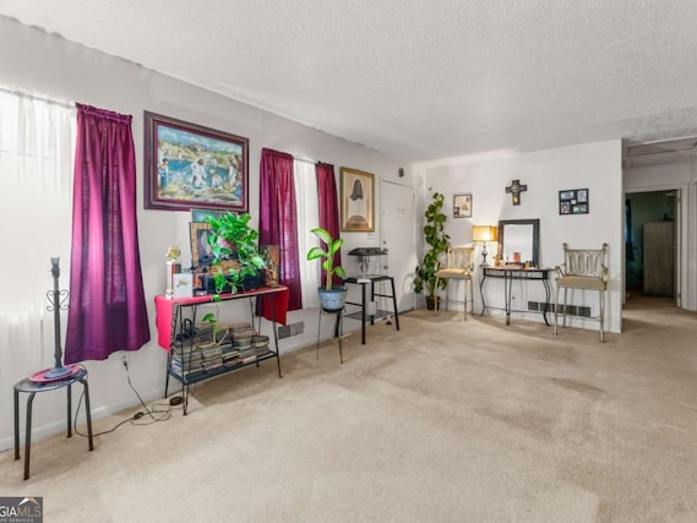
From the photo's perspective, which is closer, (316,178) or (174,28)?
(174,28)

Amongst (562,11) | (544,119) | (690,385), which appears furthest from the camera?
(544,119)

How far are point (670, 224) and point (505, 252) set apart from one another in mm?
4569

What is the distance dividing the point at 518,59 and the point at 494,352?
275 centimetres

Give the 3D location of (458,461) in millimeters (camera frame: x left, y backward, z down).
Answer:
(-601, -1866, 1085)

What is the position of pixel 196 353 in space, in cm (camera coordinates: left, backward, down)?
(114, -262, 69)

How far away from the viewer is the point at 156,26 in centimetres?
215

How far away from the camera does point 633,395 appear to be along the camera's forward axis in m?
2.61

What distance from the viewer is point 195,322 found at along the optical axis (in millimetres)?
2928

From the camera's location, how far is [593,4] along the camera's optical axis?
1909 mm

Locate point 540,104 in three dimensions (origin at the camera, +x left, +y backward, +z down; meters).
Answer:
(-1.87, -3.32, -1.53)

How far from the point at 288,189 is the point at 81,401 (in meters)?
2.44

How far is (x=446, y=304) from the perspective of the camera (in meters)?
5.95

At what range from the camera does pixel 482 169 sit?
5.50 m

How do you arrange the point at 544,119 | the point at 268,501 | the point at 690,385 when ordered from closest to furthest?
the point at 268,501
the point at 690,385
the point at 544,119

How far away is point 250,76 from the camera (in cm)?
279

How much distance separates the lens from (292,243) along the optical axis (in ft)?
12.1

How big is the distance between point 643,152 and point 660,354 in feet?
11.0

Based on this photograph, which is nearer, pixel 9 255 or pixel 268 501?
pixel 268 501

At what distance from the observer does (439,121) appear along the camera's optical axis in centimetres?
385

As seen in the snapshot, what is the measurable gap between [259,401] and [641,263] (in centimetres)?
874

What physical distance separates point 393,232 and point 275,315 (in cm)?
284
